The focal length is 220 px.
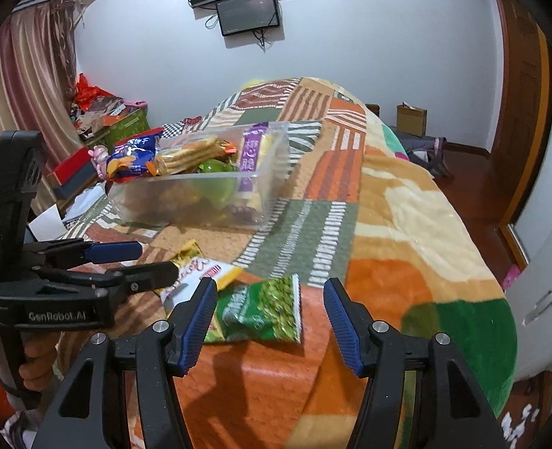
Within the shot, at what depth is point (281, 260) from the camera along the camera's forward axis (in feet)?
0.656

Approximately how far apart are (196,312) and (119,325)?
0.430 ft

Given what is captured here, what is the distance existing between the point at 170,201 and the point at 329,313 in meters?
0.224

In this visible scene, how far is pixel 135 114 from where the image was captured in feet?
4.617

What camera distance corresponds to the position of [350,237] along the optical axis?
207 mm

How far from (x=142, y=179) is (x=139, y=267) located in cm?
15.6

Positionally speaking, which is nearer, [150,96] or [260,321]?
[260,321]

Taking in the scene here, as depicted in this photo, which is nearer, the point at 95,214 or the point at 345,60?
the point at 95,214

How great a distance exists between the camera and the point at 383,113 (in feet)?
4.647

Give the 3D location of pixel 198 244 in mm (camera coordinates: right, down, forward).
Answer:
(-82, 21, 230)

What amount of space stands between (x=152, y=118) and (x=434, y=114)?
2.381 m

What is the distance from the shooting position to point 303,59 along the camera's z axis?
4.035ft

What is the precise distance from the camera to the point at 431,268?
166 mm

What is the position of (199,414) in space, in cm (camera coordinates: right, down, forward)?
(-4.5, 11.4, 9.2)

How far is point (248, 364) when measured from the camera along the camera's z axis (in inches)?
4.57

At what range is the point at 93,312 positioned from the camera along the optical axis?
0.075 metres

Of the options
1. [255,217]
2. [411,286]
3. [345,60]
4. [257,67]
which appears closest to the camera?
[411,286]

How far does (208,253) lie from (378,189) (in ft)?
0.733

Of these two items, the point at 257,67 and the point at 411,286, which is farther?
the point at 257,67

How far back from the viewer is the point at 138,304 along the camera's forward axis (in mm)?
169

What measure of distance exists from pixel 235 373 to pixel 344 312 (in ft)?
0.260

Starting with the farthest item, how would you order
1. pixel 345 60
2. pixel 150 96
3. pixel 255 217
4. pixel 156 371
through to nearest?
pixel 150 96, pixel 345 60, pixel 255 217, pixel 156 371

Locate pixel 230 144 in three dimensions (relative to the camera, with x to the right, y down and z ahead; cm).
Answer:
(-5.5, -9.9, 26.4)
